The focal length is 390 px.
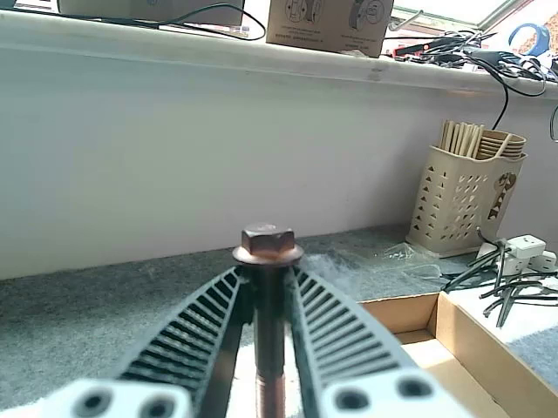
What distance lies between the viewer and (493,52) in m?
0.64

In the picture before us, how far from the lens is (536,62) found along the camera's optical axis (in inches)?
25.71

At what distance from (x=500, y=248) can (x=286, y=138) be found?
338 millimetres

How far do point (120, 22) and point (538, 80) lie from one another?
63.0cm

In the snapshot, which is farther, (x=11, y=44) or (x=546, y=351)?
(x=546, y=351)

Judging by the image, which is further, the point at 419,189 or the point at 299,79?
the point at 419,189

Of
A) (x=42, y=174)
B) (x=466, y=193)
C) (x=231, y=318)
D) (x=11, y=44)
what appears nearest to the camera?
(x=231, y=318)

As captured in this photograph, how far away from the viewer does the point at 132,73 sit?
40.5 cm

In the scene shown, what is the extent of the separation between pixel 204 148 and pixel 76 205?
0.15 meters

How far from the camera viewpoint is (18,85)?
364 mm

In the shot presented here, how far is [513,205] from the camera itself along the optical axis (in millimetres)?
796

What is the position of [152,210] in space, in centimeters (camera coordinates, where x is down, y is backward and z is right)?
(0.2, -47.5, -15.3)

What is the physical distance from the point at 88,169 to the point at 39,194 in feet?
0.18

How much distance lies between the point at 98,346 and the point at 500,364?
0.36m

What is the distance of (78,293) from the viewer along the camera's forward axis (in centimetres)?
42.1

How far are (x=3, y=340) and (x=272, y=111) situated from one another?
36.7cm

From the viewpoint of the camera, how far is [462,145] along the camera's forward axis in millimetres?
574

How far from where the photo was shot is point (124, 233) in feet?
1.54

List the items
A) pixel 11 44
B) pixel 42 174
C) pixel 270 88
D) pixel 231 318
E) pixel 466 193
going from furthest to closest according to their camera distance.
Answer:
pixel 466 193 > pixel 270 88 > pixel 42 174 > pixel 11 44 > pixel 231 318

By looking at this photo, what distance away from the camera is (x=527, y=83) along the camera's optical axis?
0.63 meters

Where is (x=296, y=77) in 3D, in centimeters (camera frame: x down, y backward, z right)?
(-16.4, -49.0, 2.1)

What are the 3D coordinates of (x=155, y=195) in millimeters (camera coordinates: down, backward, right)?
(-15, -469, -147)

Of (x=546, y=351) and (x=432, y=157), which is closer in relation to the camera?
(x=546, y=351)
